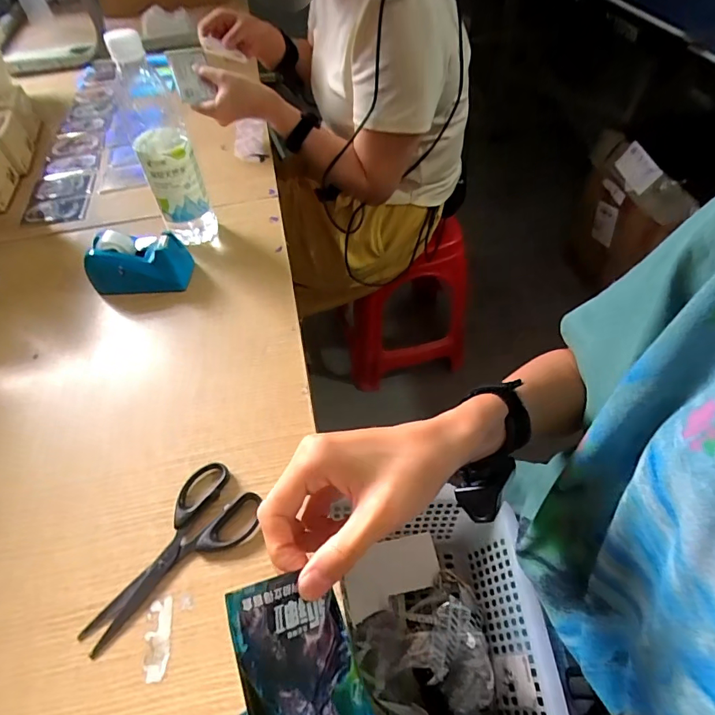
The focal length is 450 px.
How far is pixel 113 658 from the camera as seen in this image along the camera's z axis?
0.319 metres

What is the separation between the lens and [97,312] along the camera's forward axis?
0.542 metres

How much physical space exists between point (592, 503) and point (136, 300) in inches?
20.91

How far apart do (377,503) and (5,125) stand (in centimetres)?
90.4

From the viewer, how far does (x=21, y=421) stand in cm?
45.0

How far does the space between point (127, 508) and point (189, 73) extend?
2.231ft

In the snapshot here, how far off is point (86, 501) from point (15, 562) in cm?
6.4

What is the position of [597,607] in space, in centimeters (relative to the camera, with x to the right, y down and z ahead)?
(18.3, 19.1, 34.1)

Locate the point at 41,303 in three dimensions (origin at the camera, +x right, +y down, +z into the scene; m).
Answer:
(-0.395, -0.067, 0.558)

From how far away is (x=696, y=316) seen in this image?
24.9cm

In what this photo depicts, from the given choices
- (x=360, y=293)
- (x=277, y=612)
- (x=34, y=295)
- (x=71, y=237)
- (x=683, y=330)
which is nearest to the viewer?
(x=277, y=612)

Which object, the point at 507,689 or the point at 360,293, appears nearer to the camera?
the point at 507,689

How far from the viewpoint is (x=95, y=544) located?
36.8 cm

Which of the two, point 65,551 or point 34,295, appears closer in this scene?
point 65,551

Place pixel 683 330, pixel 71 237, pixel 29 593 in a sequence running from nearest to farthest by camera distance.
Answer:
1. pixel 683 330
2. pixel 29 593
3. pixel 71 237

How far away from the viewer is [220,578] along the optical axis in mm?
347

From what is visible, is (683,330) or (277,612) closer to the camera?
(277,612)

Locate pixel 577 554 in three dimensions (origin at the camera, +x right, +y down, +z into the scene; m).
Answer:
(0.182, 0.163, 0.370)

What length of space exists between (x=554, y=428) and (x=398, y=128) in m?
0.509

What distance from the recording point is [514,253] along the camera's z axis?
4.817 feet

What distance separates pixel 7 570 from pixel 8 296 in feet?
1.172

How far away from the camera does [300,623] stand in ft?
0.772

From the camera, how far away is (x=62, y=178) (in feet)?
2.383
